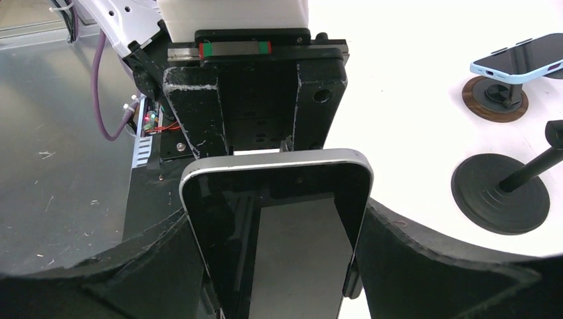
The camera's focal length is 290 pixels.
Left or right of the claw is the stand @ (503,202)? right
Is the phone @ (274,205) at a distance of less than 8 cm from the tips of the gripper fingers? yes
Checking: how far is the stand @ (503,202) from my camera right now, in cm? Number only. 36.1
